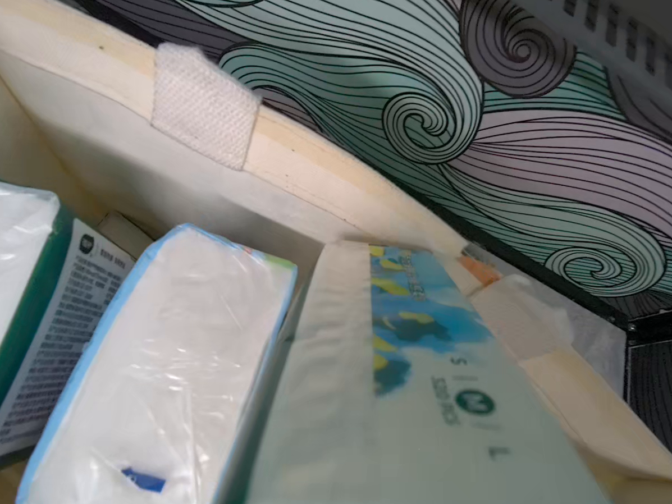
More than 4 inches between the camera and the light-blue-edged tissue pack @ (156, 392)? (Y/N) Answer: Y
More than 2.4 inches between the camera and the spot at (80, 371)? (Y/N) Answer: Y
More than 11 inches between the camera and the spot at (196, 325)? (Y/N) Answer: N
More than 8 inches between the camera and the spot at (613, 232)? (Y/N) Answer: Y
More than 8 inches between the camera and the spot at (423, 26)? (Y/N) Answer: Y
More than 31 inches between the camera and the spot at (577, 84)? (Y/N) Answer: N
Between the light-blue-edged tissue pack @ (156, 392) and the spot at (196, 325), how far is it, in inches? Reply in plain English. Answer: About 1 inch.
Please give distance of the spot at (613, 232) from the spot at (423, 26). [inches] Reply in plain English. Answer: 13 inches or so.
